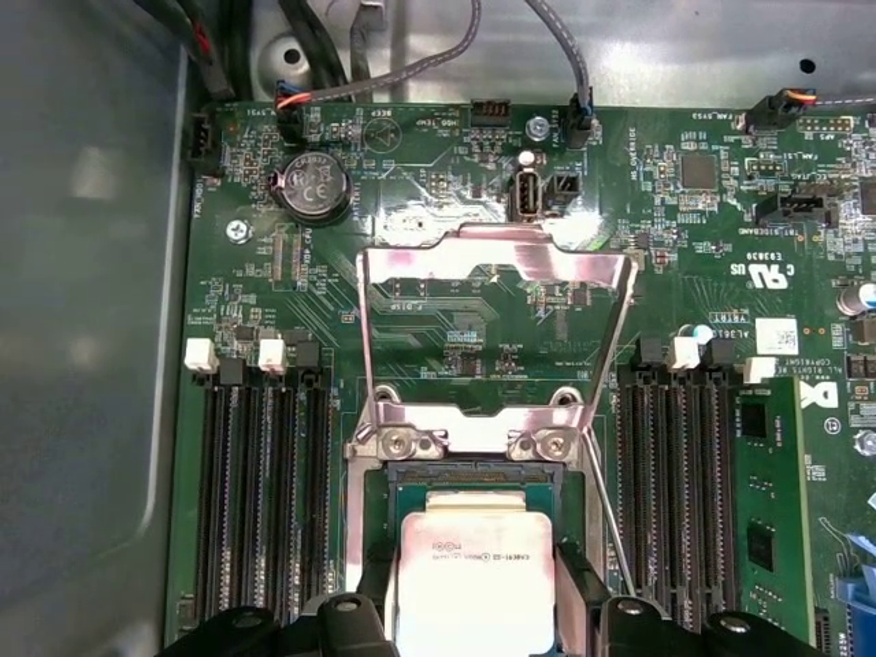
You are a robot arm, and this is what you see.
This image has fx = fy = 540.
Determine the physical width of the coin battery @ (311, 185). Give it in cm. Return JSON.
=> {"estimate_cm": 2.3}
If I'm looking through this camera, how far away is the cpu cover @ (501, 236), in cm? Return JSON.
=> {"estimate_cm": 11.7}
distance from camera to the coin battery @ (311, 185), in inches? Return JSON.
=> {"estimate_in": 6.5}
